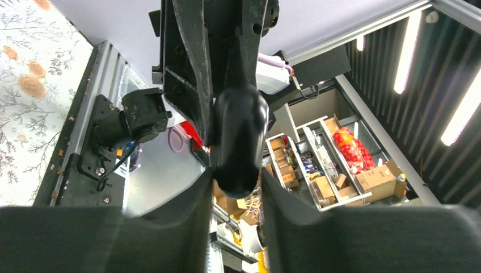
camera range to the pod seen at 238,136 (centimeters)	12.4
